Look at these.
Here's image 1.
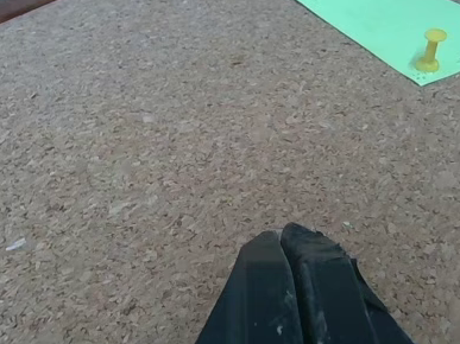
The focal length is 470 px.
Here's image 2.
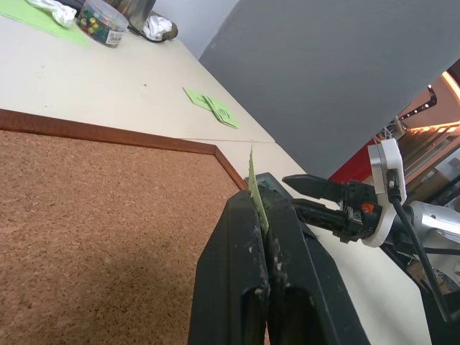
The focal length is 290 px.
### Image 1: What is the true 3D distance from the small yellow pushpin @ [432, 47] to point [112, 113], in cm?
10.5

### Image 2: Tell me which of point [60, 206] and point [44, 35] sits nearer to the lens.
point [60, 206]

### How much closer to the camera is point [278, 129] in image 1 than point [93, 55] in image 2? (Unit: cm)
21.1

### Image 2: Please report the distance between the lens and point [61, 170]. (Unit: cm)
17.4

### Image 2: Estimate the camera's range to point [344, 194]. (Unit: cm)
31.6

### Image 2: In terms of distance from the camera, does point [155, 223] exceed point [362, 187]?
No

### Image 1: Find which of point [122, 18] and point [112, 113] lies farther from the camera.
point [122, 18]

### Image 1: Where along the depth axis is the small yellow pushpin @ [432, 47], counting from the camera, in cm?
15.3

